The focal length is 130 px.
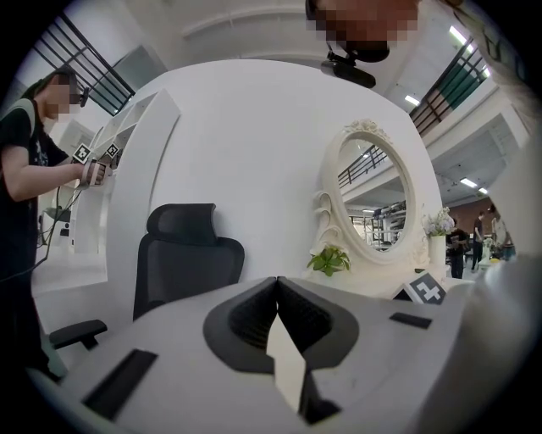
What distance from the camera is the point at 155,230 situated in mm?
454

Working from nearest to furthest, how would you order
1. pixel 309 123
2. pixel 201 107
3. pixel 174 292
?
1. pixel 174 292
2. pixel 309 123
3. pixel 201 107

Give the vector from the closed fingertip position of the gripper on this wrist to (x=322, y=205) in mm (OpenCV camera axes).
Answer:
(168, -91, 340)

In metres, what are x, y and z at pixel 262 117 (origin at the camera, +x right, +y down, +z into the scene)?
(-0.069, -0.566, 0.627)

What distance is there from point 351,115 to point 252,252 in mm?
922

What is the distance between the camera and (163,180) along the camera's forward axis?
621mm

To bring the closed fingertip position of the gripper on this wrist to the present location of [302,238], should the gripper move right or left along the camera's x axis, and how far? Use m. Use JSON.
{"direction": "right", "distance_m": 0.108}

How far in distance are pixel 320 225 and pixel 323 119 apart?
0.580 meters

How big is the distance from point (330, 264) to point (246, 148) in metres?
0.623

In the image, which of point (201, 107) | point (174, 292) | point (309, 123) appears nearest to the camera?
point (174, 292)

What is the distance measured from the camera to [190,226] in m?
0.450

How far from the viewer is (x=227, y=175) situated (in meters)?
0.582

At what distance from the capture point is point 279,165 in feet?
1.853

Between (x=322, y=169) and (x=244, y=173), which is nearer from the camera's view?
(x=322, y=169)

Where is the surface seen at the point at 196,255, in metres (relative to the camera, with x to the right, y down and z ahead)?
(-0.296, 0.153, 0.436)

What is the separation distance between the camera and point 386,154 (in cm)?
52.2

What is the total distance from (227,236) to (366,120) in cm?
90.3

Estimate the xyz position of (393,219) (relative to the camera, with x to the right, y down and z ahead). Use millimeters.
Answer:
(553, 15, 466)

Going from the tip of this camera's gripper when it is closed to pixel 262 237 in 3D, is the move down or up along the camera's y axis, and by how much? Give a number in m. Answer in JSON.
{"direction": "down", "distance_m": 0.037}

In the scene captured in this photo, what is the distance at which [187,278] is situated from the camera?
1.303 ft

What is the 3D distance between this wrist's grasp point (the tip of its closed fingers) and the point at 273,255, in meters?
0.410

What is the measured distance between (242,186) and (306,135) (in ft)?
1.356

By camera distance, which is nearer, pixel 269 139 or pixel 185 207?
pixel 185 207

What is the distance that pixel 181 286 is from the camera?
1.270ft

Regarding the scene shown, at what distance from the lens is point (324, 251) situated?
1.127 ft

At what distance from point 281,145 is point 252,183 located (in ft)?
0.791
